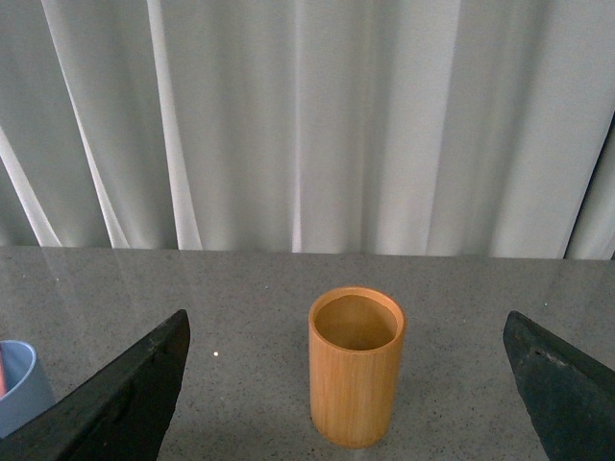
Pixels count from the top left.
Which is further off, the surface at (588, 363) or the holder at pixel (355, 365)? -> The holder at pixel (355, 365)
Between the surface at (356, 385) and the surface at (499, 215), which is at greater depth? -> The surface at (499, 215)
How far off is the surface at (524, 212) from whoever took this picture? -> 24 inches
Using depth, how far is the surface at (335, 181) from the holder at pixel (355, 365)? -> 14 inches
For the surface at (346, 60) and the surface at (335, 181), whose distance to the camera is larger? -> The surface at (335, 181)
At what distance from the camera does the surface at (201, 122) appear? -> 22 inches
